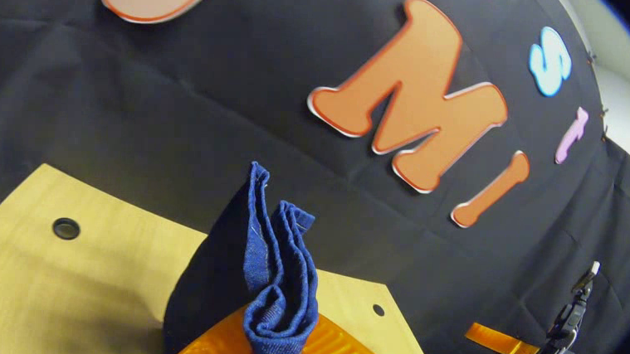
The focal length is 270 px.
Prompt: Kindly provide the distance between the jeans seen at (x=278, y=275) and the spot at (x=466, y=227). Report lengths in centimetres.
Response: 79.1 cm

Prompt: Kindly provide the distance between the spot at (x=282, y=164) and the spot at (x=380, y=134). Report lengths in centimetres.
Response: 17.8 cm

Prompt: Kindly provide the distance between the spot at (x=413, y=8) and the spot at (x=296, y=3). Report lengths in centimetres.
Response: 17.1 cm

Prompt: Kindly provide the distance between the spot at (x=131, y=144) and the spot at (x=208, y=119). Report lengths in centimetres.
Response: 16.2 cm

